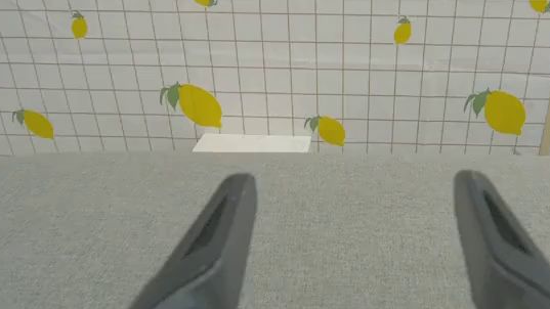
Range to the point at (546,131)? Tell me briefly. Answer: The depth is 0.918 metres.
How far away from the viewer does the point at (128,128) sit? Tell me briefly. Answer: It's 1.062 metres away.
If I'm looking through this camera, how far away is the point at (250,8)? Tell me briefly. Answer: Somewhere near 0.905 metres.
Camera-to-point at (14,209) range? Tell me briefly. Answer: Maybe 0.416 metres.
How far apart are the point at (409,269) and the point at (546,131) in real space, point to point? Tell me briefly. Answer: Just about 0.769 metres.
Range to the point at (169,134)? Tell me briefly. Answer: The point at (169,134) sits about 1.054 metres away.
